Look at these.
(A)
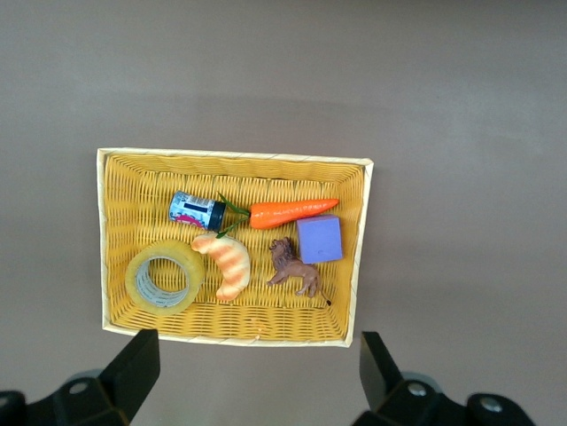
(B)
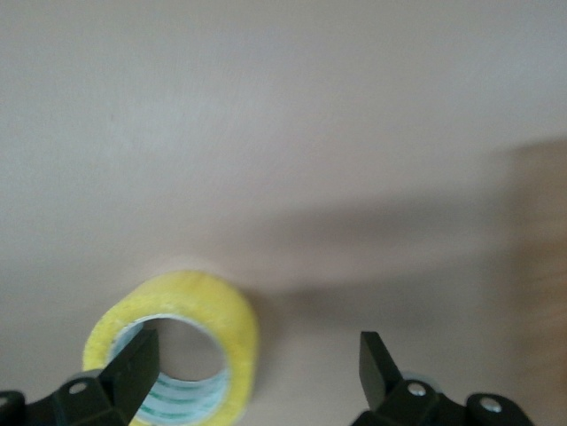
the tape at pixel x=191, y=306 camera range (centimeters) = 19.6
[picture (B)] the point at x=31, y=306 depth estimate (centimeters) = 26.9
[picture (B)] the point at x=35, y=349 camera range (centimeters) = 27.3
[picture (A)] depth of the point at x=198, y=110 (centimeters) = 53.0
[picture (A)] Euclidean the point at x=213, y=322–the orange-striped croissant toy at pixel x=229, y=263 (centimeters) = 9.9
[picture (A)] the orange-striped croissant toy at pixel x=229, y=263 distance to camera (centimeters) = 53.4
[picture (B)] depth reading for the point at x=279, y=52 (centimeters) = 24.4
